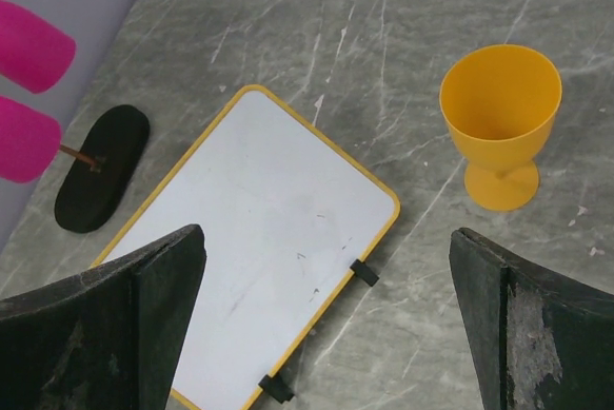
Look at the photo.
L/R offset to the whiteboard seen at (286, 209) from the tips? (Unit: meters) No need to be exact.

0.06 meters left

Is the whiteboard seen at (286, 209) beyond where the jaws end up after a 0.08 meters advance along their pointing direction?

yes

